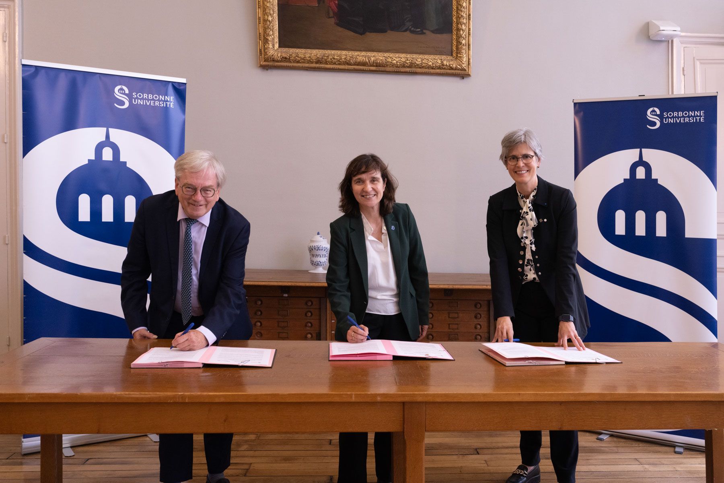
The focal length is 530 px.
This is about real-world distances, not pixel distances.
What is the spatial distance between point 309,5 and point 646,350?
323 centimetres

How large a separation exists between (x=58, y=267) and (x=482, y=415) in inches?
96.4

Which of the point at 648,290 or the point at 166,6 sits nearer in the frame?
the point at 648,290

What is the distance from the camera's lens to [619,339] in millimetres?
3170

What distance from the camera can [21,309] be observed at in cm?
391

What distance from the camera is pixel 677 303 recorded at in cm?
306

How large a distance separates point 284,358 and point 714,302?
2.56 meters

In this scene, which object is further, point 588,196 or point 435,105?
point 435,105

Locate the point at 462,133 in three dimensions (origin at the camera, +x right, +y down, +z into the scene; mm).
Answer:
(787, -844, 4152)

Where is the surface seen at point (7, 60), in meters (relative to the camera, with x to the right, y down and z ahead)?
(-2.55, -1.30, 3.81)

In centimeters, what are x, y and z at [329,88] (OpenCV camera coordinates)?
(-25, -117, 406)

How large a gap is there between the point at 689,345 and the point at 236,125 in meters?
3.24

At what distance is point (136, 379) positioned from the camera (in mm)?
1562

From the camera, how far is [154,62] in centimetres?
393

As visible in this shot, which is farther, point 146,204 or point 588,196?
point 588,196

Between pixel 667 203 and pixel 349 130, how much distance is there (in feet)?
7.32

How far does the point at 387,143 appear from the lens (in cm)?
413

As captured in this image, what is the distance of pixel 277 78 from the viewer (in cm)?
403

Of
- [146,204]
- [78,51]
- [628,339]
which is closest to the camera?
[146,204]

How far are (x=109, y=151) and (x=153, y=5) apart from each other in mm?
1567

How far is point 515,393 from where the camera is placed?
1479 mm

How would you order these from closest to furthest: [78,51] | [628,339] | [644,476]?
[644,476] → [628,339] → [78,51]

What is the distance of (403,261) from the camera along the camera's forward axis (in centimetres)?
232
